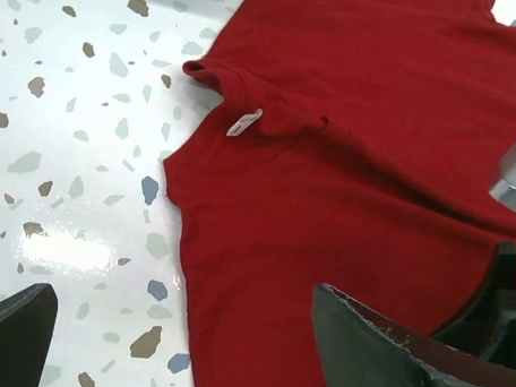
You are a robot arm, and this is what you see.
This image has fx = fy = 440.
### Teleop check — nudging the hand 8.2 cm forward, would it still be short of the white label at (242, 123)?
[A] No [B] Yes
[B]

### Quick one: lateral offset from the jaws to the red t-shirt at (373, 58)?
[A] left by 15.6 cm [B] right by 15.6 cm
[B]

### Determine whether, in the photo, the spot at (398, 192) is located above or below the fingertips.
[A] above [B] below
[A]

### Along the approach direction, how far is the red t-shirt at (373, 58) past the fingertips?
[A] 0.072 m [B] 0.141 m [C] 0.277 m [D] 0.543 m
[C]

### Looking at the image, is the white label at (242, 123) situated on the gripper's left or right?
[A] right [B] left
[A]

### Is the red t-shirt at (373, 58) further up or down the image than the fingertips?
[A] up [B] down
[A]

